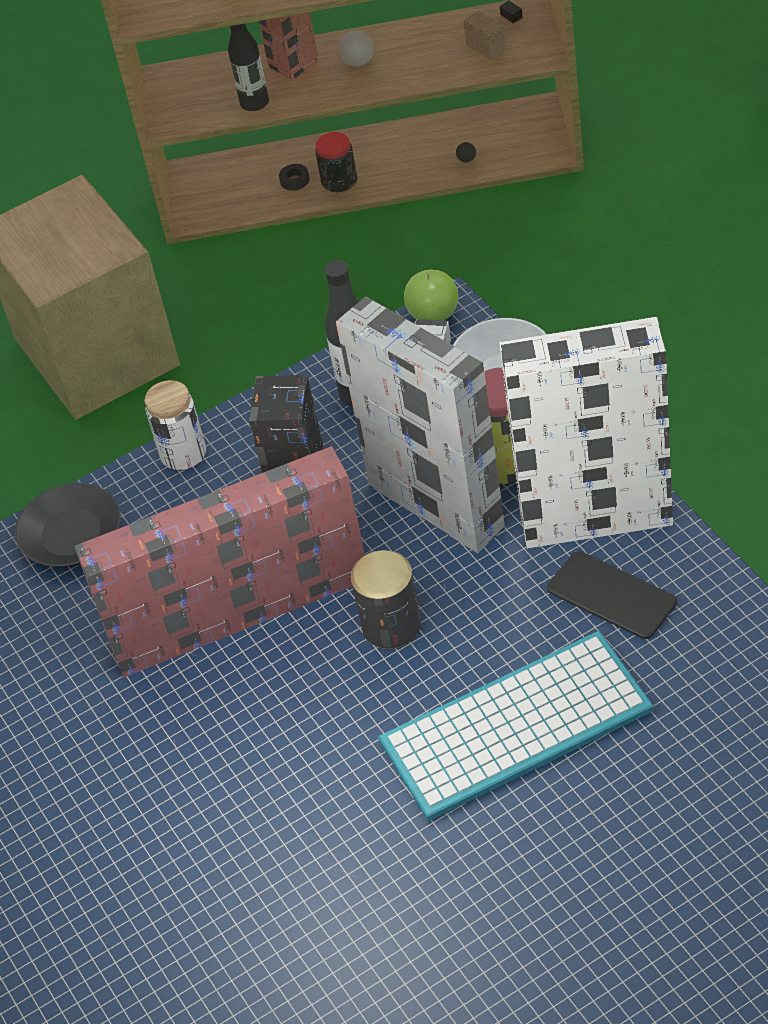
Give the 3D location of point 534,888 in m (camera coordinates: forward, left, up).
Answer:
(2.482, -0.169, -0.423)

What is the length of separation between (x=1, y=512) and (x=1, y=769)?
1.60 m

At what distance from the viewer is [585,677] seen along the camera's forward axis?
2.64 meters

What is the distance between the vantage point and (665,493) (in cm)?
274.2

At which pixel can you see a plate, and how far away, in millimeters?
(65, 522), 2918 millimeters

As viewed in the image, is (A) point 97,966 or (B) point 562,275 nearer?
(A) point 97,966

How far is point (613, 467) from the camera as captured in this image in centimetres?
269.5

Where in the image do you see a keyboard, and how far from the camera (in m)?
(514, 725), 2.606 m

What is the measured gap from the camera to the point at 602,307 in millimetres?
4378

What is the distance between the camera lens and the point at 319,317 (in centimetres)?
446.0

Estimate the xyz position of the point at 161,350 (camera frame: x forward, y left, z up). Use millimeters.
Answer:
(4364, 439, 319)

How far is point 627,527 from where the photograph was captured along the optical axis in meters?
2.79

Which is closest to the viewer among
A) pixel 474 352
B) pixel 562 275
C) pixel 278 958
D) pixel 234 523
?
pixel 278 958

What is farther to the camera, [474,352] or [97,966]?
[474,352]

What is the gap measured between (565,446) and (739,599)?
0.948 feet

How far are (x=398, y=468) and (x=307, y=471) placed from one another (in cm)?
18.6

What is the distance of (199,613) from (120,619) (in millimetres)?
103

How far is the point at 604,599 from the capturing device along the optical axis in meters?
2.72

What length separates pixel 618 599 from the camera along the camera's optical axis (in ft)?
8.91
